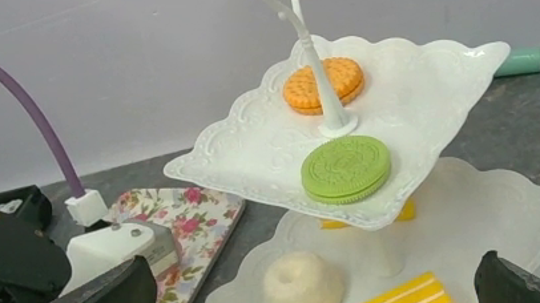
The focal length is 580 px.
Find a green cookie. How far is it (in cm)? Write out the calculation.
Location: (345, 170)
Edge pixels: (302, 177), (390, 162)
Apparent span = √((390 - 302)² + (177 - 162)²) = 89 px
Actual span ≈ 4.4 cm
Distance from the camera = focal length × actual span / apparent span = 580 × 4.4 / 89 = 28.7 cm
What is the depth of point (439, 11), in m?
0.748
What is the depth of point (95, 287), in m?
0.116
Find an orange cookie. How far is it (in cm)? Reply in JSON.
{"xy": [345, 73], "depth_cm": 33.6}
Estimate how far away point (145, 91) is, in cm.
84.5
